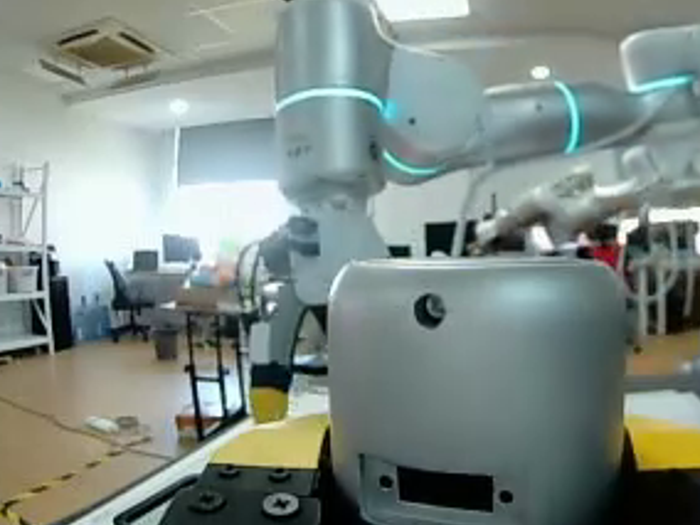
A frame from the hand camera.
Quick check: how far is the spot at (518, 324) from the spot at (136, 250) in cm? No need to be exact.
614

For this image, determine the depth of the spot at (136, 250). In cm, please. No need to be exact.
567

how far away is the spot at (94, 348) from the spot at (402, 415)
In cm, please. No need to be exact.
549

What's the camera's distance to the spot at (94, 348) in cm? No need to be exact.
481

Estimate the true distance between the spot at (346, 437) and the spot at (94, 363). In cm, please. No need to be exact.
477

